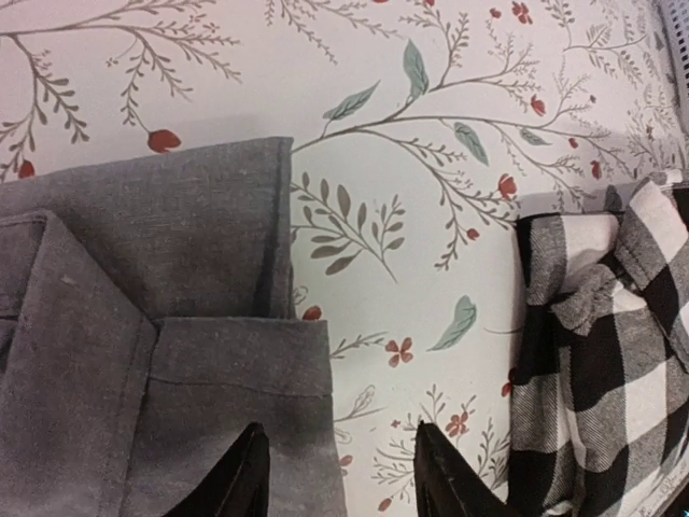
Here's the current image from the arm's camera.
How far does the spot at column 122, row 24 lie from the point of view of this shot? 10.7 cm
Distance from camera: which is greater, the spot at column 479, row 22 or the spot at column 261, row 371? the spot at column 479, row 22
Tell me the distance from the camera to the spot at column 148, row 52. 11.1 cm
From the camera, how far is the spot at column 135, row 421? 9.1 cm
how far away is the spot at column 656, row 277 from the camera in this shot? 12.9 cm
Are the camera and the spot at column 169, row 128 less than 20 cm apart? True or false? true
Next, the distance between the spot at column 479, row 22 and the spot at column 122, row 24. 16.4 cm
